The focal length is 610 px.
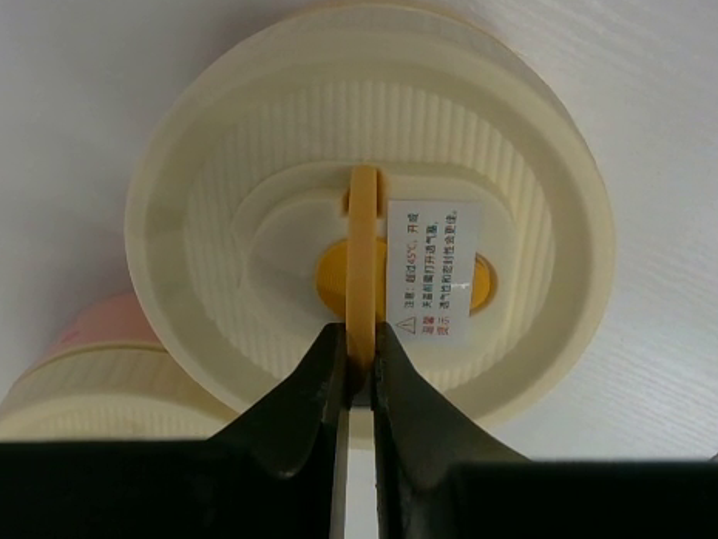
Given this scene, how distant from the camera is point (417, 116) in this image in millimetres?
125

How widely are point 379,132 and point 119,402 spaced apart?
0.368ft

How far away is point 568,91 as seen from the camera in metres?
0.19

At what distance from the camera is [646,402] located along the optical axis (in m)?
0.26

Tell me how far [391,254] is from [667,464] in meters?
0.11

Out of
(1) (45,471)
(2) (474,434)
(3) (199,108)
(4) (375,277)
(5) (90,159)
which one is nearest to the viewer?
(1) (45,471)

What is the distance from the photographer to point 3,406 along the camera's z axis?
0.610ft

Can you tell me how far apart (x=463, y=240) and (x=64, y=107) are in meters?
0.14

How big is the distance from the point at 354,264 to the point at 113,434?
0.10 m

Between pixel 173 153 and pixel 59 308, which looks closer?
pixel 173 153

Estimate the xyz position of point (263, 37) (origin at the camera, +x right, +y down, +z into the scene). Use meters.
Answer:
(-0.019, -0.047, 0.121)

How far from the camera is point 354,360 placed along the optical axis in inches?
4.49

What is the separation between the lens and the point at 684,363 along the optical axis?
24.4 centimetres

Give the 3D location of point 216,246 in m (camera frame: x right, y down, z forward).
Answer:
(-0.033, -0.005, 0.141)

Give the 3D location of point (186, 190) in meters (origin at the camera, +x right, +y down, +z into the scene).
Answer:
(-0.039, -0.018, 0.133)

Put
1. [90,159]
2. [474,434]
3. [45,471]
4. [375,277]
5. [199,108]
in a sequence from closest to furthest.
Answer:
[45,471] → [474,434] → [199,108] → [375,277] → [90,159]

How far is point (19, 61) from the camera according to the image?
185mm

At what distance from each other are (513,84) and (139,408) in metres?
0.14

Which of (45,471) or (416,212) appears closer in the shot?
(45,471)

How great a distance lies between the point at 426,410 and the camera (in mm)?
89

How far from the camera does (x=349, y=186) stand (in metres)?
0.13

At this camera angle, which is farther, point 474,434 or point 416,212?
point 416,212
